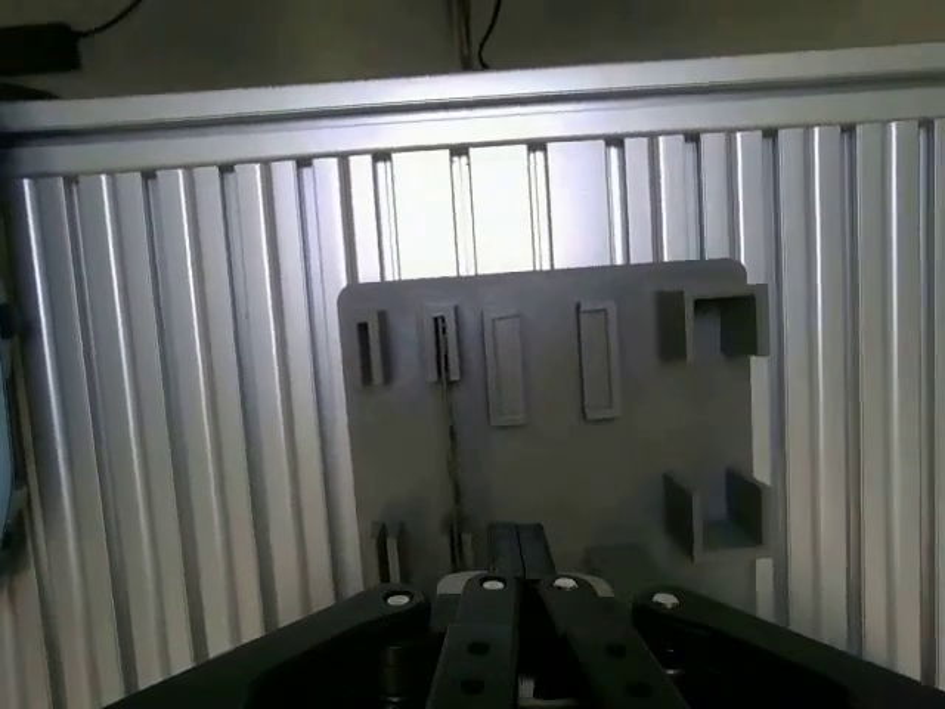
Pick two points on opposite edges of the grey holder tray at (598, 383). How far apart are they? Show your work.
Physical size: about 20.6 cm
Opposite edges: (351, 442), (750, 415)
Size in the image = sqrt((750 - 351)^2 + (442 - 415)^2) = 400 px
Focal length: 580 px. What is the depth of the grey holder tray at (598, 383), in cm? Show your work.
Depth = focal length * physical size / size in the image = 580 * 20.6 / 400 = 29.9 cm
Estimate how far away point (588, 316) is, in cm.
28.6
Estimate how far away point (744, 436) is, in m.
0.299
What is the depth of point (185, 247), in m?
0.298
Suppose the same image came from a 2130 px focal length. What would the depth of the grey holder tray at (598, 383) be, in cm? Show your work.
Depth = focal length * physical size / size in the image = 2130 * 20.6 / 400 = 109.7 cm
